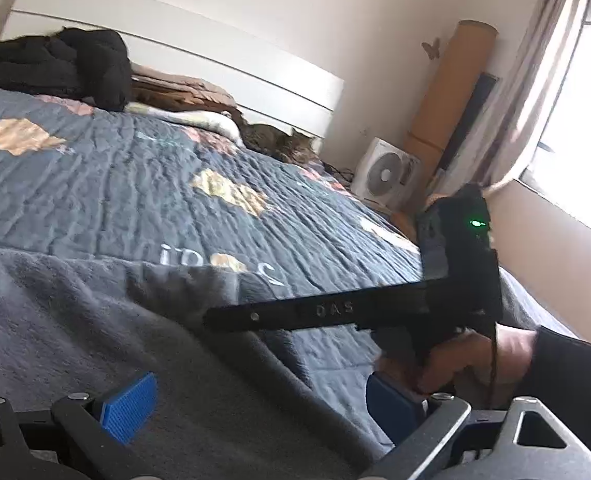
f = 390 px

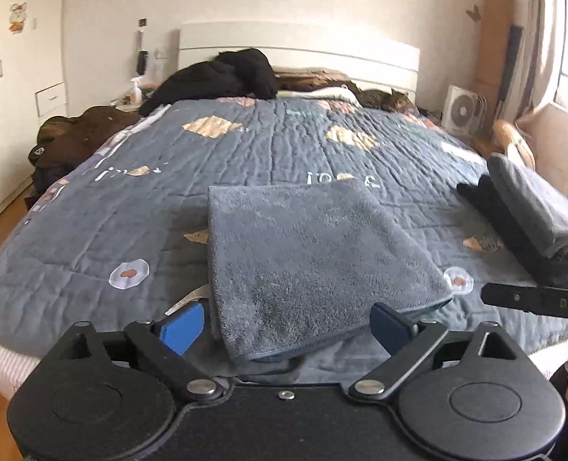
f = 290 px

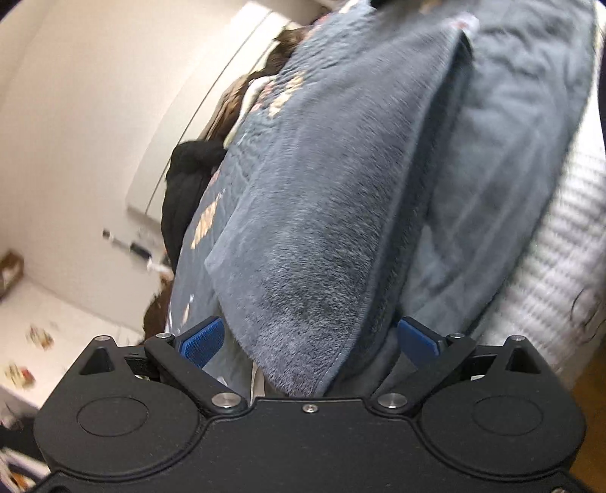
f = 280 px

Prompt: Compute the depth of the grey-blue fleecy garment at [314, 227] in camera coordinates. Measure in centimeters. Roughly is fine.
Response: 20 cm

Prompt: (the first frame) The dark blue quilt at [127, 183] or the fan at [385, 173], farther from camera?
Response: The fan

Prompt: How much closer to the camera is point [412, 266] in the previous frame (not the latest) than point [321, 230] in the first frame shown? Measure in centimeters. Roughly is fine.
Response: 55 cm

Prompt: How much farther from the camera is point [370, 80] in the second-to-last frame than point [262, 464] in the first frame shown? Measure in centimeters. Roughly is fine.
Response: 156 cm

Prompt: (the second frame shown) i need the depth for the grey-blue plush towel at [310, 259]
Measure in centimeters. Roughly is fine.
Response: 39 cm

